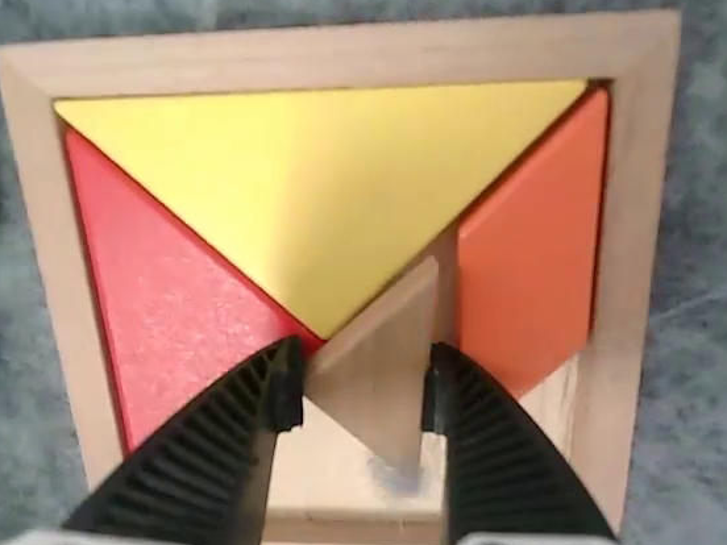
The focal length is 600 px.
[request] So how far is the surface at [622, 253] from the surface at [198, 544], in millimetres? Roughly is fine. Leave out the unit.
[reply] 88
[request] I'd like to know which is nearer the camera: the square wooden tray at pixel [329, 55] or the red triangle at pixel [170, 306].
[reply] square wooden tray
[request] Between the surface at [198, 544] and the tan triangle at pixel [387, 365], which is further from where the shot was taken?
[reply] tan triangle at pixel [387, 365]
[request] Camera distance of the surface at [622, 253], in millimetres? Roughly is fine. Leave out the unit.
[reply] 114
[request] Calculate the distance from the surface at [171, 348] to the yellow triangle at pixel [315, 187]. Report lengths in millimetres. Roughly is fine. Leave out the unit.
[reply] 49
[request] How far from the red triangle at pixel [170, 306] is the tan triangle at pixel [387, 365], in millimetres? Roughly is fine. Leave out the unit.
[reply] 48
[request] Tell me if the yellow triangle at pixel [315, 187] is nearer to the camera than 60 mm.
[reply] No.
